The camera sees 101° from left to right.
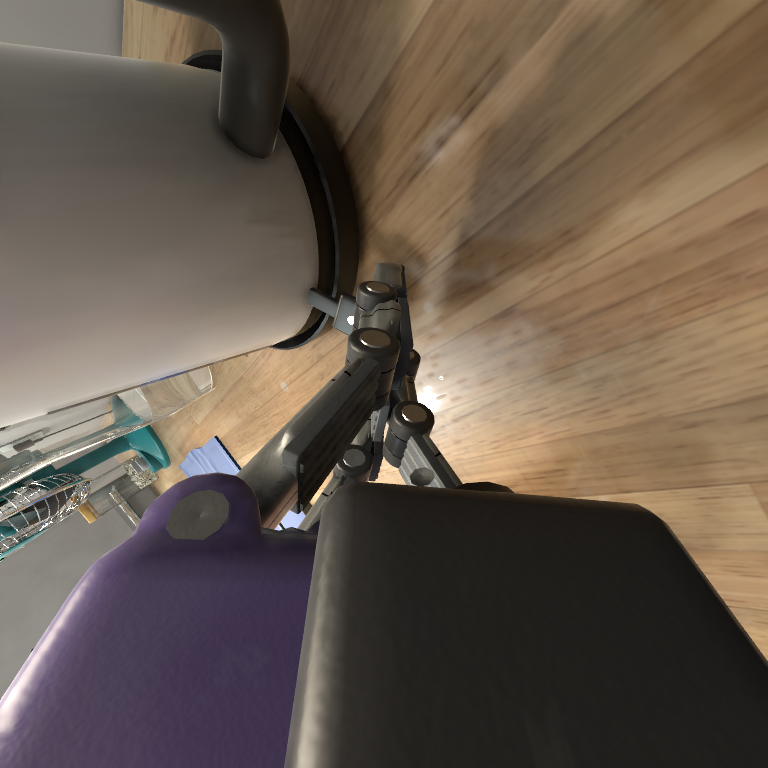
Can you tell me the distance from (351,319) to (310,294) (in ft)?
0.095

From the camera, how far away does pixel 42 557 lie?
2.410 metres

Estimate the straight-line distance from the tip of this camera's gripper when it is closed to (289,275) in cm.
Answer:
6.6

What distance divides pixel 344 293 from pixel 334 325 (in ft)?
0.074

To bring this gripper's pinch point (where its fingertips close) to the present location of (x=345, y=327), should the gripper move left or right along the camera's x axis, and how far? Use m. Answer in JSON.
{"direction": "left", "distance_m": 0.022}

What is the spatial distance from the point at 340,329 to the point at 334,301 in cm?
1.8

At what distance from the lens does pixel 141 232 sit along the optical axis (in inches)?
4.50

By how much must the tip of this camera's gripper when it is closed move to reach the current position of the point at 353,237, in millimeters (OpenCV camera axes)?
(-18, -73, 37)

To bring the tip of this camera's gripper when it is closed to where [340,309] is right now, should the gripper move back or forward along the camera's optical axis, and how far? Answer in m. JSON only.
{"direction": "forward", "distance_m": 0.031}

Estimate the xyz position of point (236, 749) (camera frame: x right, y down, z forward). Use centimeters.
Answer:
(-1.3, 3.2, 2.7)

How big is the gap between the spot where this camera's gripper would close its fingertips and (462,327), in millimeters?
61

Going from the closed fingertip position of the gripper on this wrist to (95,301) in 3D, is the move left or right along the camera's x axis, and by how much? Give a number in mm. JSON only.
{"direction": "left", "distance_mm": 101}

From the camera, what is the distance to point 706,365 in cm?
13.4

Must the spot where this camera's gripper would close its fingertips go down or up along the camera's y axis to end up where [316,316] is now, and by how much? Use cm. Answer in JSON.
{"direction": "up", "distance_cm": 2.9}

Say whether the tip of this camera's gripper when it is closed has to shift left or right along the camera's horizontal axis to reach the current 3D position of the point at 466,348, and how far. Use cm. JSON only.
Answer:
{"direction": "right", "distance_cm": 5.2}

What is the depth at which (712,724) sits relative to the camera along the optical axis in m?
0.017

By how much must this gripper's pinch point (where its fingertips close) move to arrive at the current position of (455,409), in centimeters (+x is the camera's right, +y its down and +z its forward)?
(5.1, 3.5, 6.5)

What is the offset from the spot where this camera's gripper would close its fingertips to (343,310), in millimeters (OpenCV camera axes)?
(-23, -26, 31)

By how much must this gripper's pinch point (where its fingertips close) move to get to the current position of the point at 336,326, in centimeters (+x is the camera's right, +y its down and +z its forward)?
(-2.8, -1.9, 4.0)

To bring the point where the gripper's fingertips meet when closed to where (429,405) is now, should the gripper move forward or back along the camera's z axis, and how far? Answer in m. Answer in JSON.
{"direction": "forward", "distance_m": 0.076}
